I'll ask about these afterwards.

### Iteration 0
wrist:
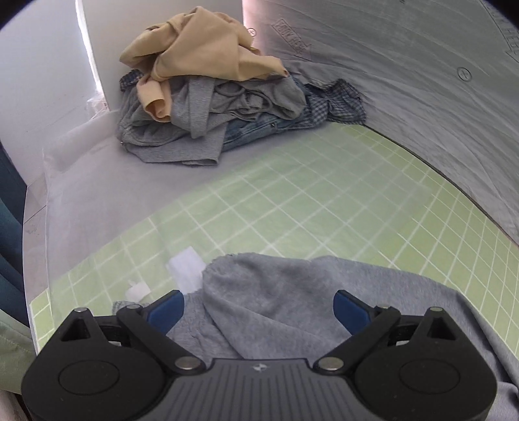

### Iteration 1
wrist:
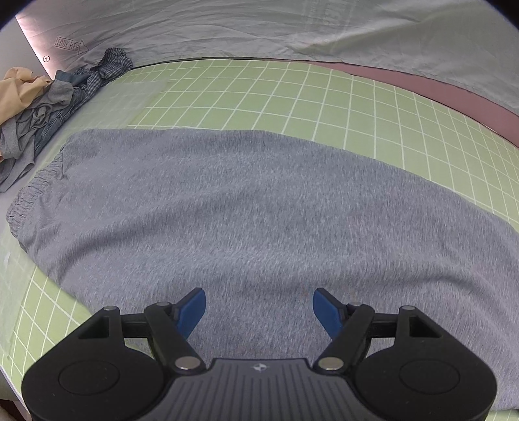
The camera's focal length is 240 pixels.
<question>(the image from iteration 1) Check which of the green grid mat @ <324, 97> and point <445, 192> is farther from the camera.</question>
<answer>The green grid mat @ <324, 97>.</answer>
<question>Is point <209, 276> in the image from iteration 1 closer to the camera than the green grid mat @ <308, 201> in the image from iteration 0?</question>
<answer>Yes.</answer>
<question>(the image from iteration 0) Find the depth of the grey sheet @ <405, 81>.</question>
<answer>34.3cm.</answer>
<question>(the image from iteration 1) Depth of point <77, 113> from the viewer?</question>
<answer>38.3cm.</answer>
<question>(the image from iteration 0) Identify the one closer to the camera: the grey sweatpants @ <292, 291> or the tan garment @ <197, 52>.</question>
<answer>The grey sweatpants.</answer>
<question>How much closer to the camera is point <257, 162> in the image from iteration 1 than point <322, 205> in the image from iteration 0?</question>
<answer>6.7cm.</answer>
